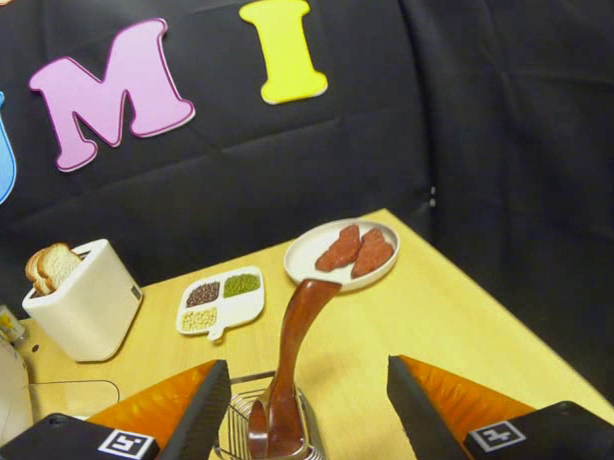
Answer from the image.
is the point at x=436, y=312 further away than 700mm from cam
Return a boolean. false
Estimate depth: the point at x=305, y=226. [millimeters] It's roughly 791mm from the lens.
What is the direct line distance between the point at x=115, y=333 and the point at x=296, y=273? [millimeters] Straight line: 341mm.
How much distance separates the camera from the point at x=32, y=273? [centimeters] I'd estimate 37.7cm.
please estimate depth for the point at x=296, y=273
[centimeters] Maybe 52.3cm.
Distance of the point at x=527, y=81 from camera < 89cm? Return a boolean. true
